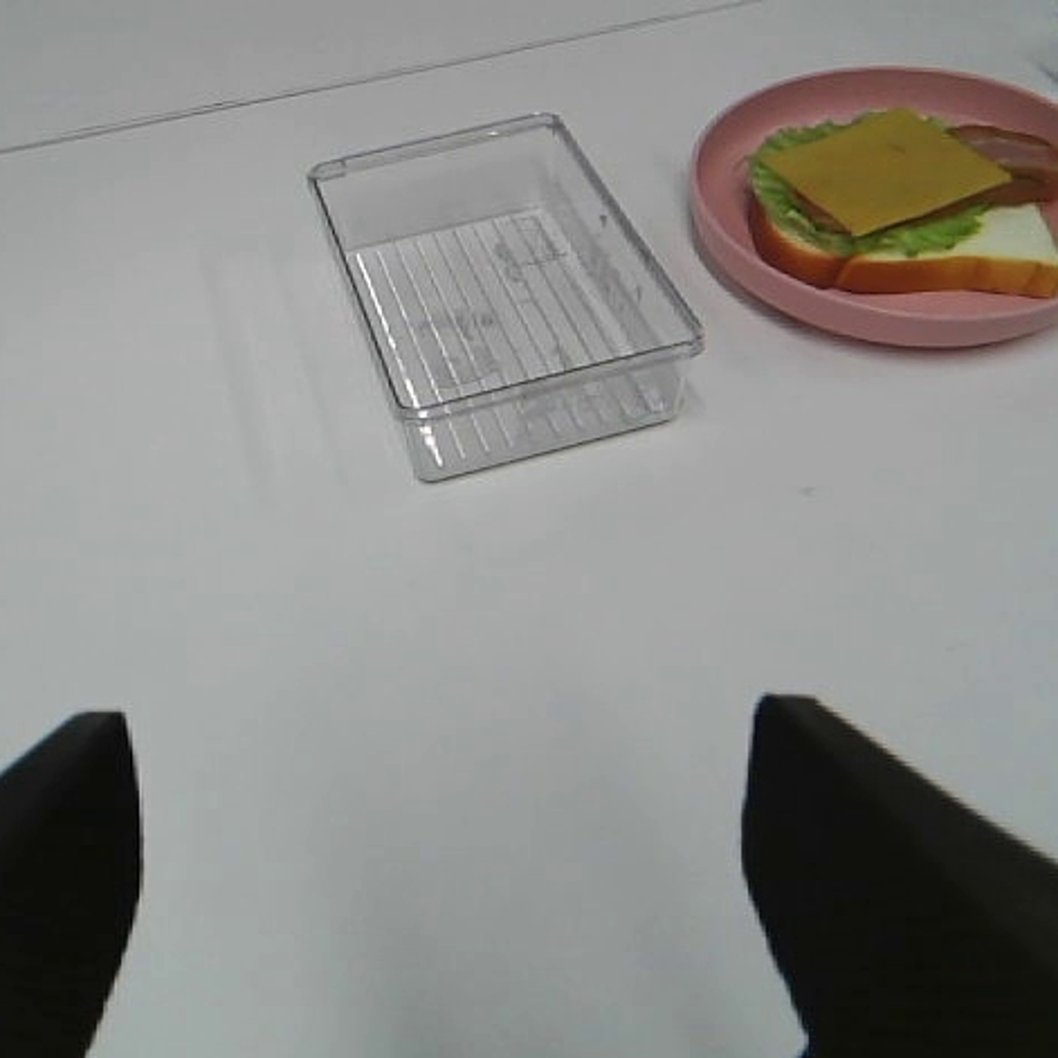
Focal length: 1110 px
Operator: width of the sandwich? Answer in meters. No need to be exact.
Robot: 0.13 m
